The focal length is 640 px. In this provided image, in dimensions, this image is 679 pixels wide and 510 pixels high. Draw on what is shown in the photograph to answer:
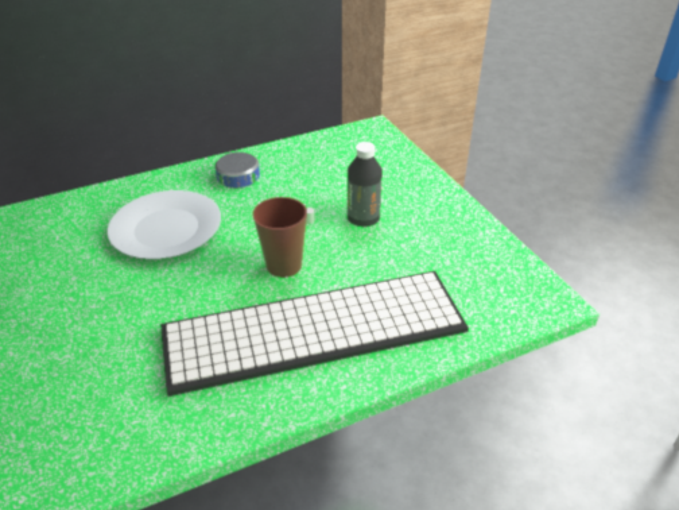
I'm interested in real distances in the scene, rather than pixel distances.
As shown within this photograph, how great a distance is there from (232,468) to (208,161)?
697 mm

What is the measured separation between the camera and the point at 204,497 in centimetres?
171.4

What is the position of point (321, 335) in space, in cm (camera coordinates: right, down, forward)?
(-2.6, 11.5, 91.1)

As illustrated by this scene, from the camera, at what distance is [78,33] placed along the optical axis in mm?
1289

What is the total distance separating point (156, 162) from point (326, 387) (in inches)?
35.09

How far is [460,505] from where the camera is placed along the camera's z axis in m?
1.695

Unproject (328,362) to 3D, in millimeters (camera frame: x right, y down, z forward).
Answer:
(-16, 150, 891)

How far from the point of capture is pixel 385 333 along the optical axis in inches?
36.09

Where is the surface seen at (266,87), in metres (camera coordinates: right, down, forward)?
(-0.177, -0.405, 1.542)

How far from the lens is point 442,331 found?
92.0 centimetres

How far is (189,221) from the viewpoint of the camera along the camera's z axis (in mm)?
1138

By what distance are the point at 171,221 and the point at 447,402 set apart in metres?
1.147

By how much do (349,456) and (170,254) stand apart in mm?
997

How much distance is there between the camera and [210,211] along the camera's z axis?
1.146 m

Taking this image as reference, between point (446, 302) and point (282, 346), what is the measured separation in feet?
0.841

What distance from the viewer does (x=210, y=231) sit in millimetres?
1099

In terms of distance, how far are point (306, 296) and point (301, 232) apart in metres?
0.098

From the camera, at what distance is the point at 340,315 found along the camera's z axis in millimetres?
942
